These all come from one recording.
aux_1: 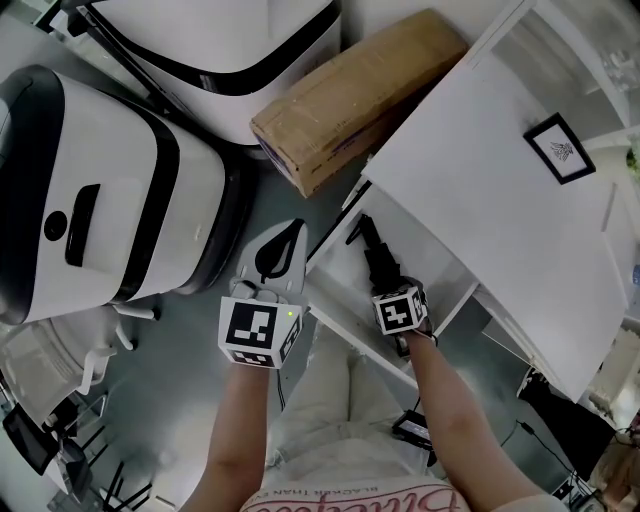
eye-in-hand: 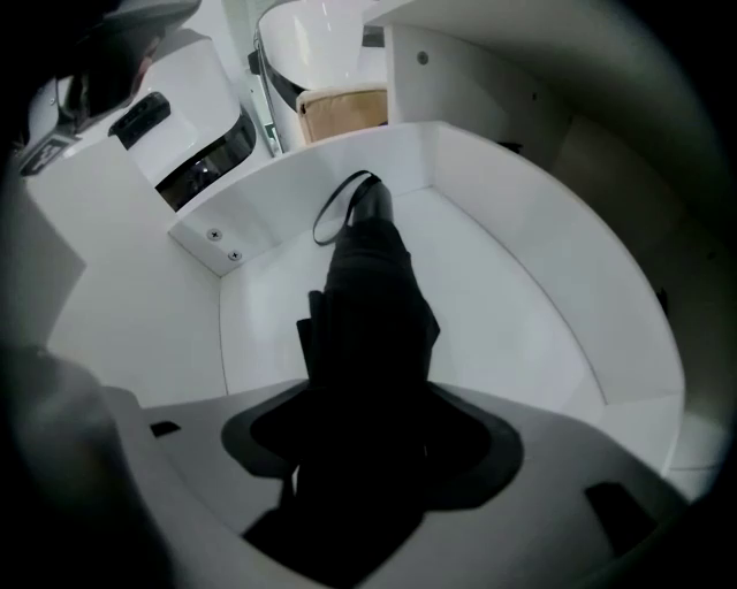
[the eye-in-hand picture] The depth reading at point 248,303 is 0.150 meters.
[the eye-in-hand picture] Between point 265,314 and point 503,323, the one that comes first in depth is point 503,323.
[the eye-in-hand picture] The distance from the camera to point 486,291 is 0.132 meters.
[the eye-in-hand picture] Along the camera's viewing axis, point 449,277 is 0.141 meters out.
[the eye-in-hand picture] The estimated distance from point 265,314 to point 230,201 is 0.105 meters.
